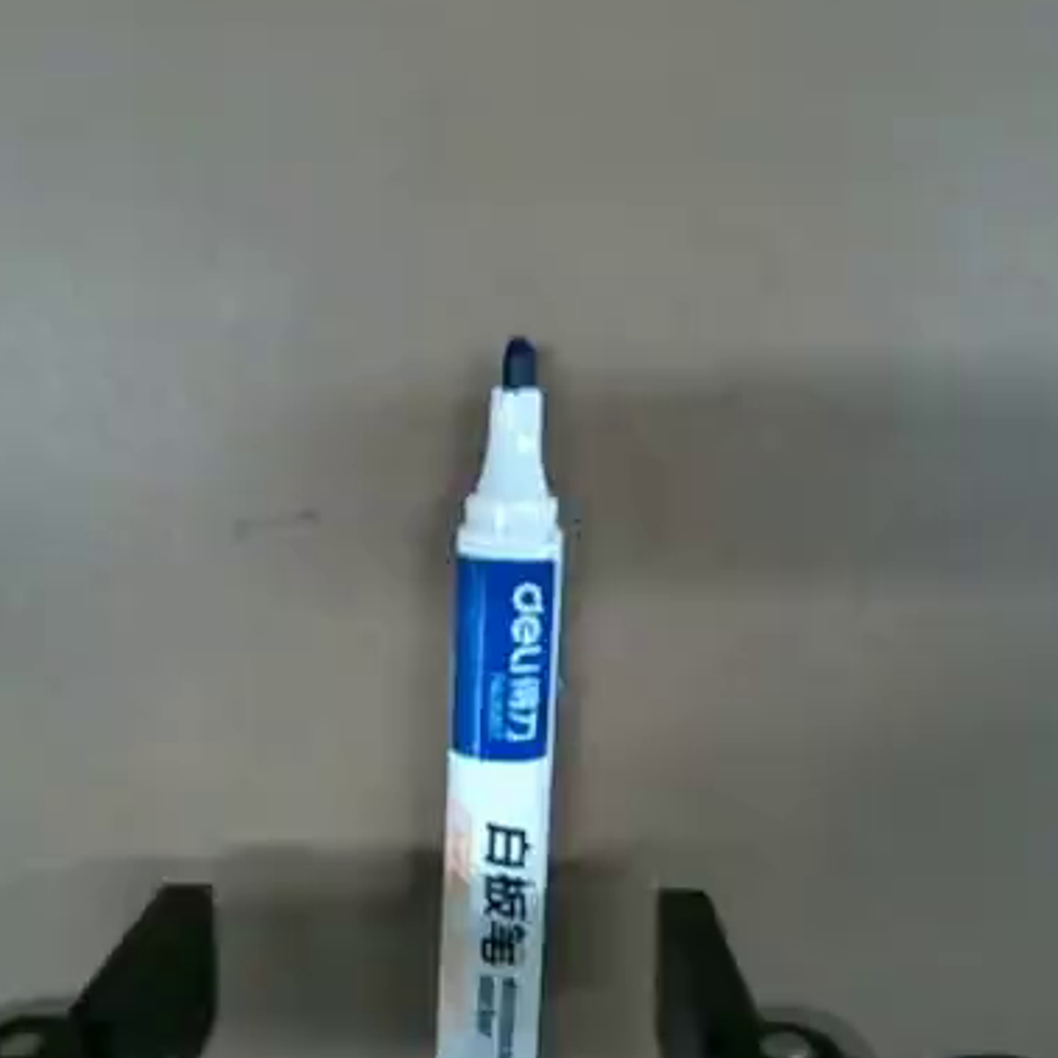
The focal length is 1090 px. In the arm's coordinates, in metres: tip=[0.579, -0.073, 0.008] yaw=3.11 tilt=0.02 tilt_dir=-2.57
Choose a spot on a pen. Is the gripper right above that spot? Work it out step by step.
Pen: at (498, 816)
Where the gripper would land: (438, 930)
Error right in the picture ≈ 0.008 m
Error up in the picture ≈ 0.018 m
Picture right, in the arm's axes = (cos(yaw), sin(yaw)) = (cos(3.11), sin(3.11)) = (-1.000, 0.032)
Picture up, in the arm's axes = (-sin(yaw), cos(yaw)) = (-0.032, -1.000)
Move = error right × picture right + error up × picture up = 0.008 × (-1.000, 0.032) + 0.018 × (-0.032, -1.000) = (-0.009, -0.018) m
Target = tip + move = (0.579, -0.073) + (-0.009, -0.018) = (0.570, -0.091) m
Length of the move = √((-0.009)² + (-0.018)²) = 0.02012 m
Lined up (within 0.02 m)? 0.02012 ≥ 0.02, so no
